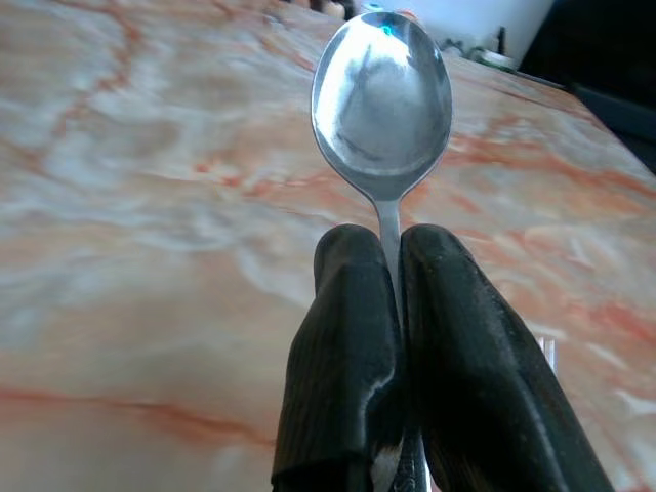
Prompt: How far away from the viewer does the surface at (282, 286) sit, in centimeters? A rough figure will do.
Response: 20 cm.

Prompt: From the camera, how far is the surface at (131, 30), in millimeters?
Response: 416 mm.

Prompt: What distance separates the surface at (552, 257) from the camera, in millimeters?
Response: 285 mm.

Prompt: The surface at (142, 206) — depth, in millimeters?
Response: 221 mm.

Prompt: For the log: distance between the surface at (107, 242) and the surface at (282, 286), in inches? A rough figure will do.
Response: 3 in.

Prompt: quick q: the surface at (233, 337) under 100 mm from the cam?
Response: No.

